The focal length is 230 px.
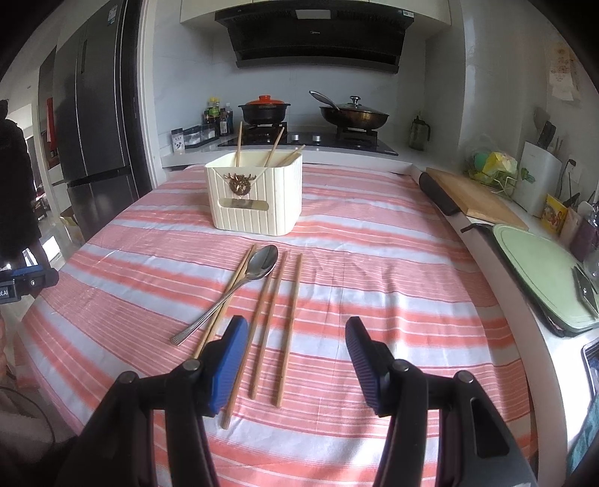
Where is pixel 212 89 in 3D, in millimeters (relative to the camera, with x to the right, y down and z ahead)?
(-513, -1045, 1070)

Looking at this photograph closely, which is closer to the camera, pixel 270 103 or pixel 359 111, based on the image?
pixel 359 111

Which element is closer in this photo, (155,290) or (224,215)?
(155,290)

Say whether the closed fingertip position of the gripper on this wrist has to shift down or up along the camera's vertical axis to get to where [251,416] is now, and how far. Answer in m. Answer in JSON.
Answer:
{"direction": "down", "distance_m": 0.107}

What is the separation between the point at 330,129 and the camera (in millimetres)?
1172

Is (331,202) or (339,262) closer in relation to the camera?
(339,262)

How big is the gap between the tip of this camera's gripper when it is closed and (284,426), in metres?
0.118

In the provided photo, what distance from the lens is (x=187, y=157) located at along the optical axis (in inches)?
32.28

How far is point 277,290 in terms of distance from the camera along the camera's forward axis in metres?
0.302

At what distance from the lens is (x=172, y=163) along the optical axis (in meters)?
0.844

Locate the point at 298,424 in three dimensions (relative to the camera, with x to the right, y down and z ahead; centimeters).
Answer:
(0.2, 14.7, 16.6)

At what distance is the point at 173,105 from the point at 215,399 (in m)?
1.196

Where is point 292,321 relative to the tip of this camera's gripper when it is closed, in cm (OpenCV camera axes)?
(-0.4, 3.6, 13.2)

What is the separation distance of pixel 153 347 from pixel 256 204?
27.1 cm

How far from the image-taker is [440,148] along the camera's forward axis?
0.833m

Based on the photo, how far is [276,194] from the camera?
35.8 centimetres

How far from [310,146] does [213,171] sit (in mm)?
584

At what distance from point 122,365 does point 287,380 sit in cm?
19.5

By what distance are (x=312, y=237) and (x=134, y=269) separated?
0.322 meters

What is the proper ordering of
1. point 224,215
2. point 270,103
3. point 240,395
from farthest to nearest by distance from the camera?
1. point 270,103
2. point 224,215
3. point 240,395

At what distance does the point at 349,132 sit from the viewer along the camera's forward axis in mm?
892

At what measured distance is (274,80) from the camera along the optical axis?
3.402 ft

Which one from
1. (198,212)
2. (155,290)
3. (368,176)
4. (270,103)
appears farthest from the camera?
(270,103)

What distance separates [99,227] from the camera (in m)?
1.079

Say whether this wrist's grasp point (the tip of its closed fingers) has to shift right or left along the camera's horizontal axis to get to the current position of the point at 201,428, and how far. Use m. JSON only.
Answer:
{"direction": "left", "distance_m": 0.028}

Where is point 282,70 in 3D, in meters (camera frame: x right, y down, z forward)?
(-0.072, -1.080, 0.992)

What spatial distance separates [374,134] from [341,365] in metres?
0.985
